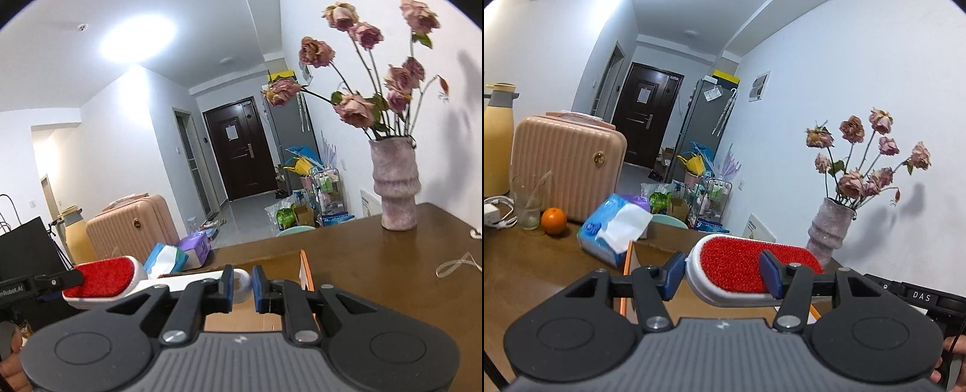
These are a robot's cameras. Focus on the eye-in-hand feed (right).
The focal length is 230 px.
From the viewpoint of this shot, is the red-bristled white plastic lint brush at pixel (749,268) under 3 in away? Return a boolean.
False
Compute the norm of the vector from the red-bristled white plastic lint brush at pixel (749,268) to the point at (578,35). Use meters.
3.086 m.
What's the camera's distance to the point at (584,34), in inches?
67.3 in.
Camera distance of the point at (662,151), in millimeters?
4348 mm.
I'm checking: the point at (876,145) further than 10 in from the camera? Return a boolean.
True
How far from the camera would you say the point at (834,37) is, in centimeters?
112.0 cm.
